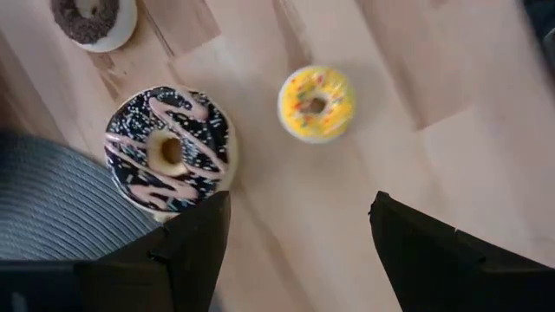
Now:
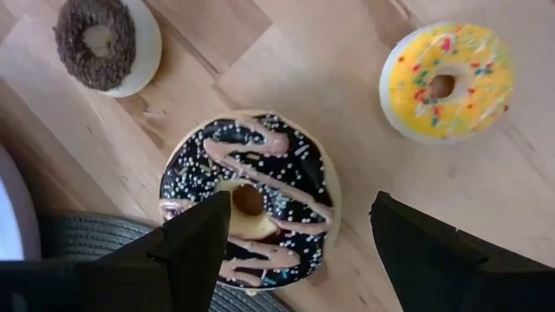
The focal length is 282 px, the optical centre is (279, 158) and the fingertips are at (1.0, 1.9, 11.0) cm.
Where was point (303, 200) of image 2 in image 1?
[208, 154]
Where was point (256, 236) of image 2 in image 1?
[171, 173]
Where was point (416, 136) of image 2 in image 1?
[291, 131]
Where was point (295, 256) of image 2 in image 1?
[194, 192]
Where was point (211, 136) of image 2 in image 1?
[156, 96]
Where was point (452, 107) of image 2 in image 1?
[316, 119]
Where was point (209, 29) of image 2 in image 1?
[175, 22]
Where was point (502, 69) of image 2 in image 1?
[348, 103]
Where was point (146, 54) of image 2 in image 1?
[123, 26]
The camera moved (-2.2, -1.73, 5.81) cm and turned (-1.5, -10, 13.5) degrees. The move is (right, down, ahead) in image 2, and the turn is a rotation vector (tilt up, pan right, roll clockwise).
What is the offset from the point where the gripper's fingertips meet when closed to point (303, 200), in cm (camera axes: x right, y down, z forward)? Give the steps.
In image 1: (208, 154)
Lens distortion: small
With the camera's turn undone = (208, 154) rotated by (1.5, 10, -13.5) degrees = (258, 157)
Parallax in x = 258 - 303 = -45 px
Pixels from centre = 258 - 279 = -21 px
Depth = (focal length * move right - pixels from centre * move ahead) / parallax = (282 * (-2.2) - (-21) * 5.81) / (-45) = (-620.4 - (-122.01)) / (-45) = -498.39 / (-45) = 11.1 cm
Right of the camera = (x - centre x) * depth / focal length = (303 - 279) * 11.1 / 282 = 0.9 cm
Down from the camera = (y - centre y) * depth / focal length = (200 - 158) * 11.1 / 282 = 1.7 cm
From the fingertips = (right, down, depth) - fingertips = (0.9, 1.7, 11.1) - (1.0, 1.9, 11.0) = (-0.1, -0.2, 0.1) cm
If I closed now, would that point be between the fingertips? yes
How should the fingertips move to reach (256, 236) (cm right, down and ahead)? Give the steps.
In image 1: (171, 173)
Lens distortion: small
With the camera's turn undone = (171, 173) rotated by (1.5, 10, -13.5) degrees = (229, 183)
Parallax in y = 183 - 236 = -53 px
Pixels from centre = 183 - 158 = 25 px
Depth = (focal length * move down - pixels from centre * move ahead) / parallax = (282 * (-1.73) - 25 * 5.81) / (-53) = (-487.86 - 145.25) / (-53) = -633.11 / (-53) = 11.9 cm
Right of the camera = (x - centre x) * depth / focal length = (256 - 279) * 11.9 / 282 = -1.0 cm
Down from the camera = (y - centre y) * depth / focal length = (236 - 158) * 11.9 / 282 = 3.3 cm
From the fingertips = (right, down, depth) - fingertips = (-1.0, 3.3, 11.9) - (1.0, 1.9, 11.0) = (-2.0, 1.4, 0.9) cm
If I closed now, would that point be between the fingertips? maybe
